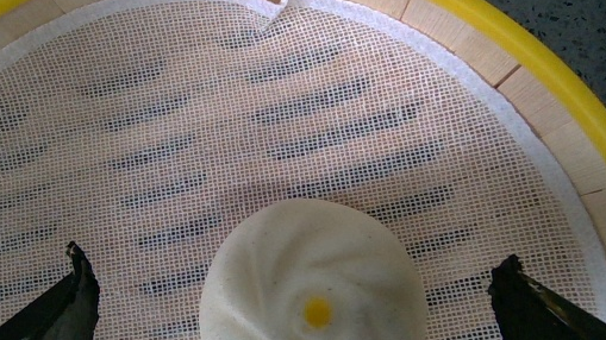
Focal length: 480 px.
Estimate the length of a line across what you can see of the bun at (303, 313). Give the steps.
True size ≈ 5.4 cm
Endpoints: (201, 297), (424, 334)
Apparent size = √((424 − 201)² + (334 − 297)²) = 226 px
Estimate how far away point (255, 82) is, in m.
0.152
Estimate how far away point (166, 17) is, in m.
0.145
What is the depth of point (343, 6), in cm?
13.6
